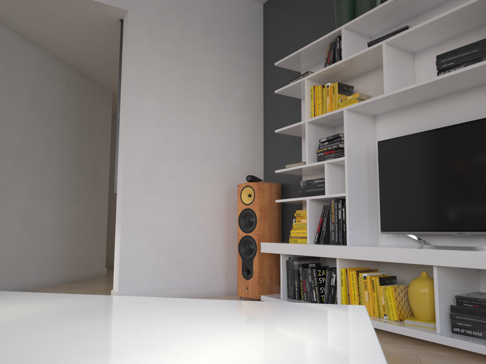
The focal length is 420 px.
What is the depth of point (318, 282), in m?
3.062
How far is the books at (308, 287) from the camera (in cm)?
318.9
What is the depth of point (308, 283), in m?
3.087
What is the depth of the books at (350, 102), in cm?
303.5
